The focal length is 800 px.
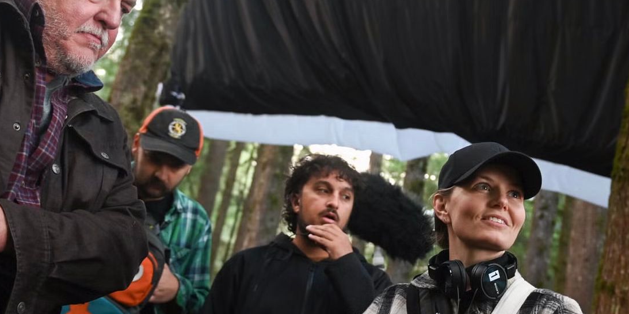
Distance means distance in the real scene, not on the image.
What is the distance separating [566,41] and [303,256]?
2791mm

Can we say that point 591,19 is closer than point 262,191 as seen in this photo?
Yes

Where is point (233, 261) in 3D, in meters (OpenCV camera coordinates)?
(-0.42, 0.54, 4.19)

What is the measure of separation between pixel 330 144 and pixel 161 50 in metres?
1.70

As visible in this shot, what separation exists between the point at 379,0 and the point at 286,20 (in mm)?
878

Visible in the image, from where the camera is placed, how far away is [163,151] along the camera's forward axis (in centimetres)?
440

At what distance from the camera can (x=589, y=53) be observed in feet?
18.7

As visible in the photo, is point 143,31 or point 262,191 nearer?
point 143,31

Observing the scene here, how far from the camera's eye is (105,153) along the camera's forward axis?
267cm

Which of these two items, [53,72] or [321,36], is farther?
[321,36]

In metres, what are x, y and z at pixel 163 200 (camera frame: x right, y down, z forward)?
(-0.84, 0.24, 4.57)

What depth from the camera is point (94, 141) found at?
2.64 metres

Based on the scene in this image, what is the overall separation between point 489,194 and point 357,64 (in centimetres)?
358

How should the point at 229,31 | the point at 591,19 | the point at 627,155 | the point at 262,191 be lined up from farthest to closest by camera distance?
1. the point at 262,191
2. the point at 229,31
3. the point at 591,19
4. the point at 627,155

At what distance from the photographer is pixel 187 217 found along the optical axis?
15.3ft

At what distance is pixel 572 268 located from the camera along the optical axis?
13.0 meters

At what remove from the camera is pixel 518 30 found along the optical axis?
5.81m

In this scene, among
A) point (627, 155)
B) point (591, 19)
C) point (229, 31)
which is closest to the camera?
point (627, 155)

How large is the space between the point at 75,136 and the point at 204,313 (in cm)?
178

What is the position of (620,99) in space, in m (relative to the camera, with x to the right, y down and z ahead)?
(2.22, -0.42, 5.72)

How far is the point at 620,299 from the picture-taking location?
431cm

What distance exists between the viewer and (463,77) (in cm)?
598

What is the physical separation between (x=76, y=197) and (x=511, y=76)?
404 cm
